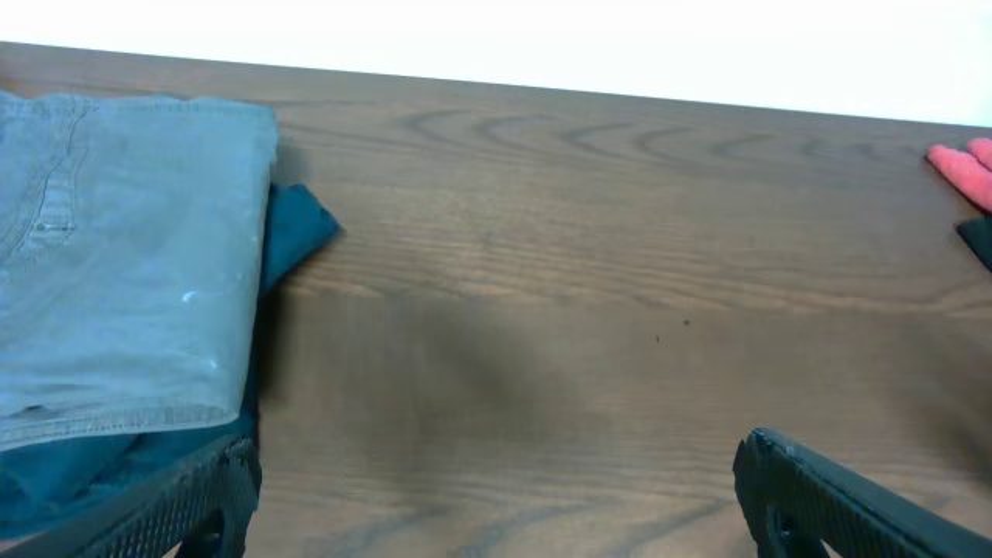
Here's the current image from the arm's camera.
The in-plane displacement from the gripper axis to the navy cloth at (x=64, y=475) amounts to 0.26 m left and 0.16 m down.
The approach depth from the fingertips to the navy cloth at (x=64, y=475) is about 0.14 m.
